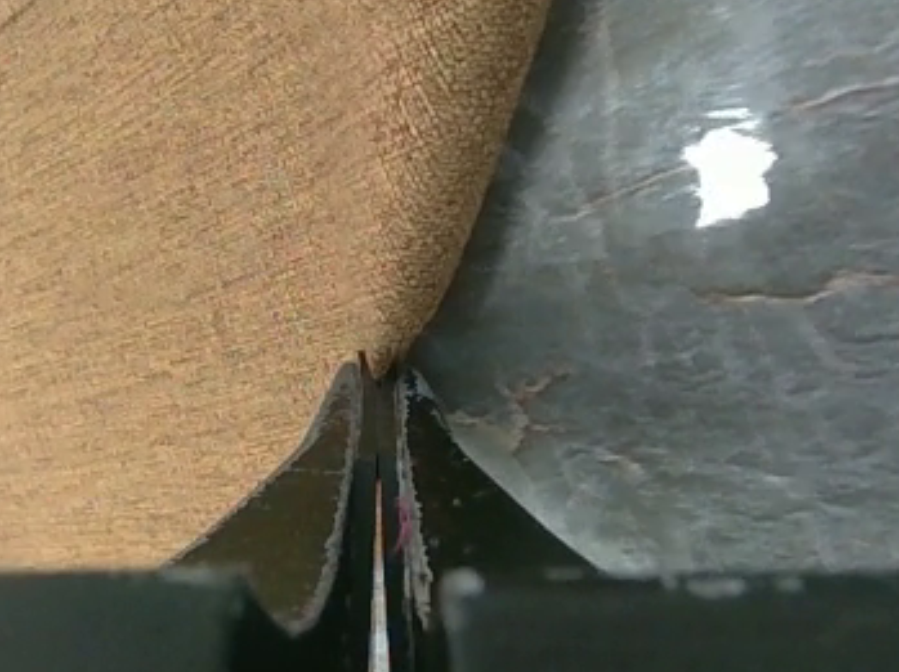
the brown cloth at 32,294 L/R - left
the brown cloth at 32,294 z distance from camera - 8 inches
